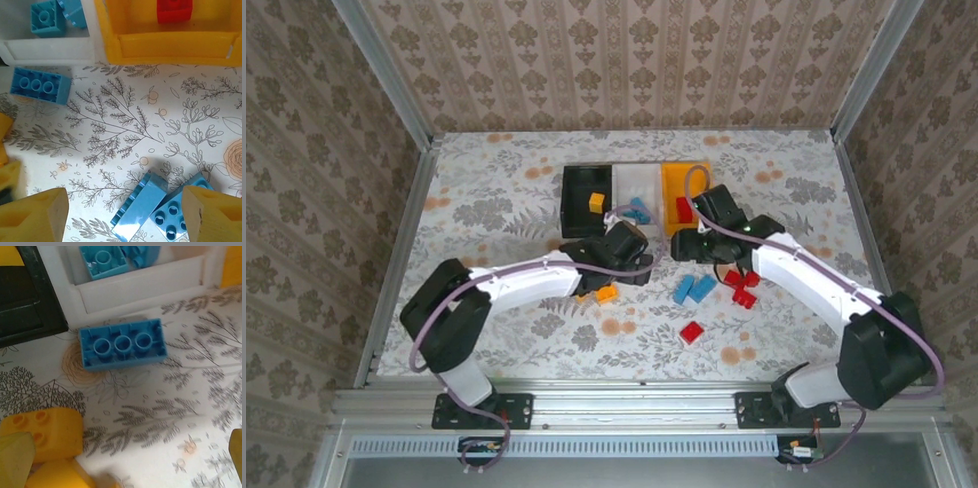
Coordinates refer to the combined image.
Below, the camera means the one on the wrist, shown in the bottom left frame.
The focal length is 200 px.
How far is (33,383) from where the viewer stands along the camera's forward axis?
16.8cm

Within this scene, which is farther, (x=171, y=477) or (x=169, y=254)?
(x=169, y=254)

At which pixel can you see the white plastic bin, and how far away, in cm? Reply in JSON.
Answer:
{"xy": [141, 289], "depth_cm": 14.3}

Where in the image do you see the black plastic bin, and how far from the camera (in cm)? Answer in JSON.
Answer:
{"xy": [10, 321], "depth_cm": 13.8}

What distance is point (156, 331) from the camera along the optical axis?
0.508 ft

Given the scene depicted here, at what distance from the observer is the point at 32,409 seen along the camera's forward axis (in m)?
0.163

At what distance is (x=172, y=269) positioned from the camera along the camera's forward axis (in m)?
0.142

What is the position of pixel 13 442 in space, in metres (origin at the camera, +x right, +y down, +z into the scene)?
(-0.044, 0.031, 0.080)

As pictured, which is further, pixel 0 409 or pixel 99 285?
pixel 0 409

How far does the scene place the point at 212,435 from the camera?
0.157 metres

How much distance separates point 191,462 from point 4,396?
0.533 ft

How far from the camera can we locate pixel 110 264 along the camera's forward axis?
0.533 ft

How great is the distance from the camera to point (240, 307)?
17.9 centimetres

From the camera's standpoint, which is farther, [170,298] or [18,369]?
[18,369]

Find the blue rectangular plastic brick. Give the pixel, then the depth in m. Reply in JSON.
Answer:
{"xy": [122, 344], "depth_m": 0.154}

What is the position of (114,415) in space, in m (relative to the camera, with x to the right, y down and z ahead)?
(-0.005, 0.040, 0.161)

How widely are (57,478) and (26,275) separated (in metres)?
0.175

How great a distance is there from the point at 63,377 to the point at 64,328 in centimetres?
4.4

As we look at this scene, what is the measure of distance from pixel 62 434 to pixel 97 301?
96 mm

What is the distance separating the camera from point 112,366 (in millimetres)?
152
